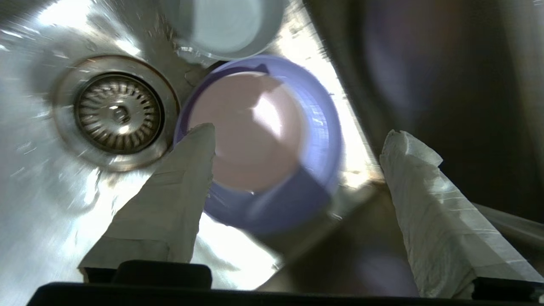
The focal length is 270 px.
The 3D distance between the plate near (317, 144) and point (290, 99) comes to 2.6 in.
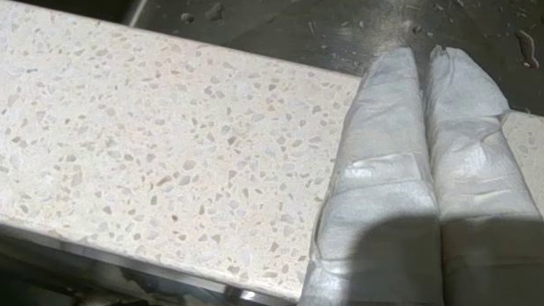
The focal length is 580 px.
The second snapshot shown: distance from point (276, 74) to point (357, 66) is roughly 10.9 in
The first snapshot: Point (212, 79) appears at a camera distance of 12.0 in.
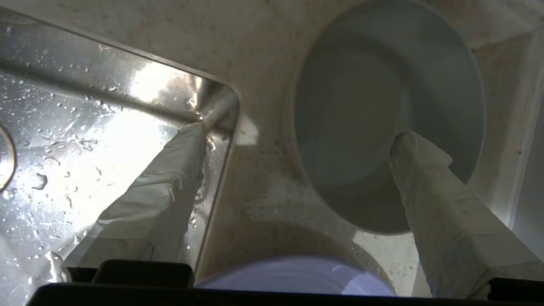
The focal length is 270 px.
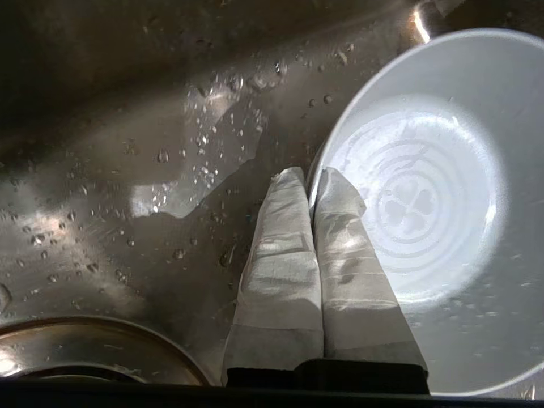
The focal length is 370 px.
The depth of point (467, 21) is 7.4 in.
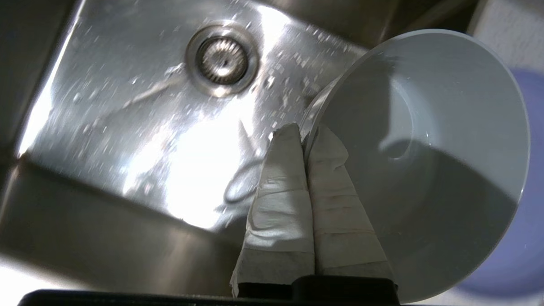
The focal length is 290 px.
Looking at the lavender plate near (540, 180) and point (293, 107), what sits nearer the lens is the lavender plate near (540, 180).
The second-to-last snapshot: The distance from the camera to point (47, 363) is 4.9 in.
